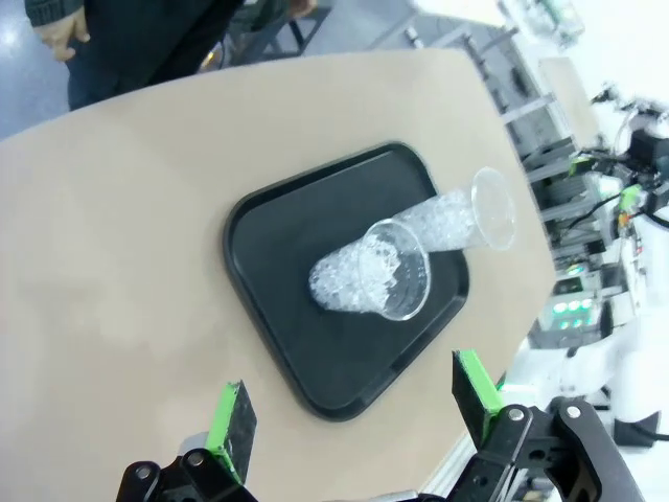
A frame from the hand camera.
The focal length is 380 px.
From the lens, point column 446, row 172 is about 59.4 cm away.
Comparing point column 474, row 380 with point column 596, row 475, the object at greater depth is point column 474, row 380.
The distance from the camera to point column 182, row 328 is 31.9 cm.
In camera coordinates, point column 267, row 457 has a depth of 35.0 cm.
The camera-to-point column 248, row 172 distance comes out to 37.8 cm.
